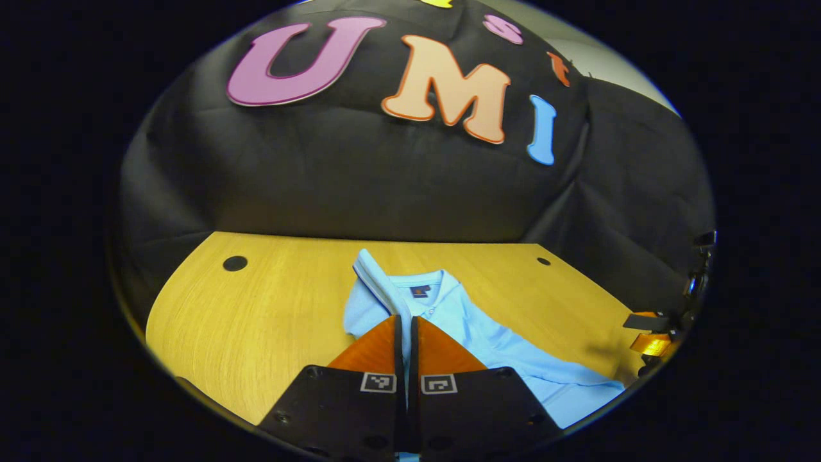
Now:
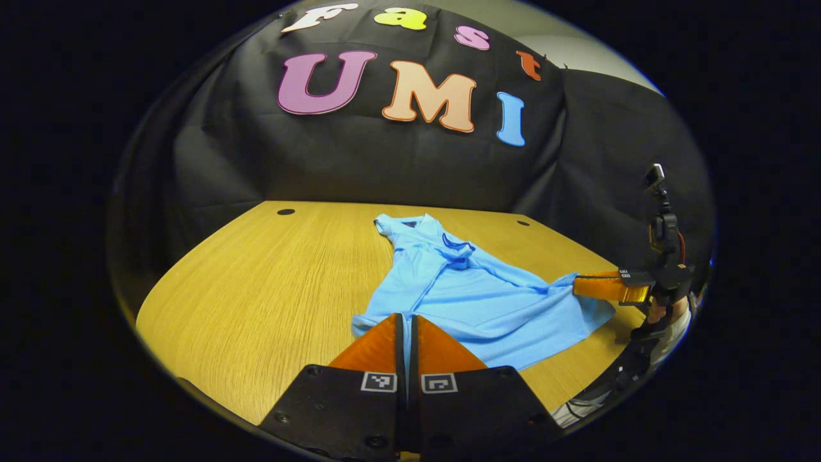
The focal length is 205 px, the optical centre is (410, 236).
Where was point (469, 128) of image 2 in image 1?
[499, 139]
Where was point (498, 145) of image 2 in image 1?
[527, 163]
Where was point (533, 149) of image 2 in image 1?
[558, 169]
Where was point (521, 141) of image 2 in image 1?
[550, 159]
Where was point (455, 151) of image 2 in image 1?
[477, 169]
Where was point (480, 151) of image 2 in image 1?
[506, 170]
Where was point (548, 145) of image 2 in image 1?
[571, 163]
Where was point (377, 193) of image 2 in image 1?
[365, 226]
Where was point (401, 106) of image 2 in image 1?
[413, 97]
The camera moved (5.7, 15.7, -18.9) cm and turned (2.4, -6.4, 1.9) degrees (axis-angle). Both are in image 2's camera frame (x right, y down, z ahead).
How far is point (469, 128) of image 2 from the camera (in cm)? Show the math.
Same point in image 1: (499, 139)
Lens distortion: too large to triangulate
Depth ≈ 61.6 cm
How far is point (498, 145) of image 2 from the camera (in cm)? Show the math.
Same point in image 1: (527, 163)
Lens distortion: too large to triangulate
Depth ≈ 66.7 cm
